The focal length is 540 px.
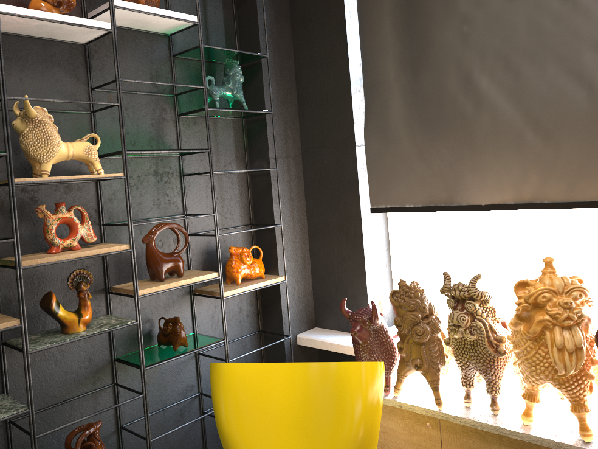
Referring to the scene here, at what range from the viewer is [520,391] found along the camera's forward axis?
2.41 m

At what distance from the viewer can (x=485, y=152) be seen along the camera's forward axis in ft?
8.64

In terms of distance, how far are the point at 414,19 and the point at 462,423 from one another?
6.51 feet

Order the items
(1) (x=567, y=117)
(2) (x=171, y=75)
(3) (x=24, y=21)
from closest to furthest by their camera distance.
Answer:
(3) (x=24, y=21) < (1) (x=567, y=117) < (2) (x=171, y=75)

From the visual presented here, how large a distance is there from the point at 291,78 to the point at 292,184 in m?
0.68

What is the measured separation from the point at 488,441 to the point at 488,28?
1.85m

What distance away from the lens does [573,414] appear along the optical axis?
1.96 metres

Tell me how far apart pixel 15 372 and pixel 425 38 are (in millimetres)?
2525

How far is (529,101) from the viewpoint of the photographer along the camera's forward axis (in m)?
2.48

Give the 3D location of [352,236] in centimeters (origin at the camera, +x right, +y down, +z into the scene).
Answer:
(33, 7, 328)

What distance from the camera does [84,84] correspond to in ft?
8.49

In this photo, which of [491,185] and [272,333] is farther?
[272,333]

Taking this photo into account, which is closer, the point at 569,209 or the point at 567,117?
the point at 567,117

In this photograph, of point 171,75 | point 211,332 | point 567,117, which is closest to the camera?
point 567,117

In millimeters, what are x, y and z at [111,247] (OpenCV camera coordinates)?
(-841, 101, 2420)

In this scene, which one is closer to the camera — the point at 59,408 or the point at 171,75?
the point at 59,408

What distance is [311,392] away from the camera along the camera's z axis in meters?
1.94

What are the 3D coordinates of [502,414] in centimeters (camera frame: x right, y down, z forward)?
(81, 76, 221)

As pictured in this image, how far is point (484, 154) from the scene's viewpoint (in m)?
2.64

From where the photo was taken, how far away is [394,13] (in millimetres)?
2917

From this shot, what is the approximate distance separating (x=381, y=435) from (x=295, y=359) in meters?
0.98

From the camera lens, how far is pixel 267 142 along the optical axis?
326 cm

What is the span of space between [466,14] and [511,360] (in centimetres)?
165
